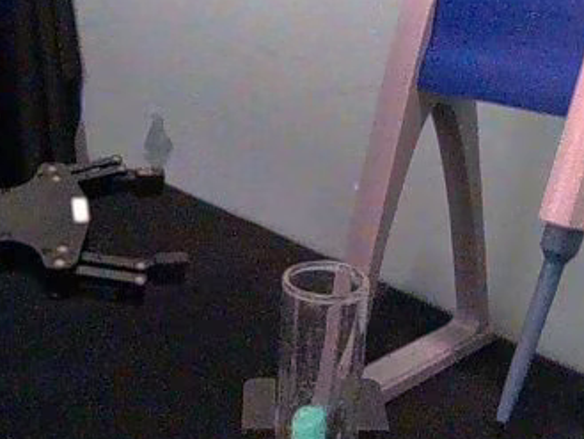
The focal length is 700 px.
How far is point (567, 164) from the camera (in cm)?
29.7
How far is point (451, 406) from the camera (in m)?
0.449
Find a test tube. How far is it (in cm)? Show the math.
Position in the image: (316, 303)
Opposite edges: (277, 399), (357, 404)
Size in pixels = √((357 - 277)² + (404 - 399)²) = 80 px
True size ≈ 1.6 cm
Depth = focal length · true size / size in pixels = 700 · 1.6 / 80 = 14.0 cm
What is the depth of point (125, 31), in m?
0.895
